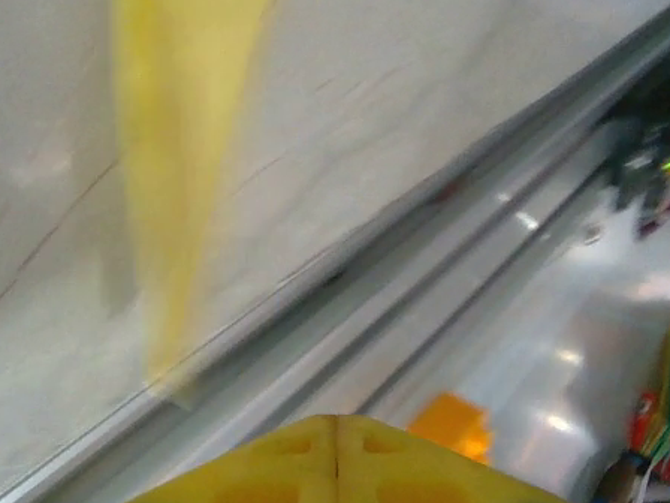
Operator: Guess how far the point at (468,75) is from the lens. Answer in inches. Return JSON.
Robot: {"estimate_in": 7.4}
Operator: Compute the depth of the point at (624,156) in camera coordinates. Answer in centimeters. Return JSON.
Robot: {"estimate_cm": 32.3}
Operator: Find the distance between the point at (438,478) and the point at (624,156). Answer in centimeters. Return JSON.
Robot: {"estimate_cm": 30.2}
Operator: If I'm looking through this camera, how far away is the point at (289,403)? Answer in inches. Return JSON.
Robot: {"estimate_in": 6.7}
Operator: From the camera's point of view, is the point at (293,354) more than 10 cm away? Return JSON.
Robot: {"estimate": true}
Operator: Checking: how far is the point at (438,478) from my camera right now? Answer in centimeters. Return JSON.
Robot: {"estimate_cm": 7.3}
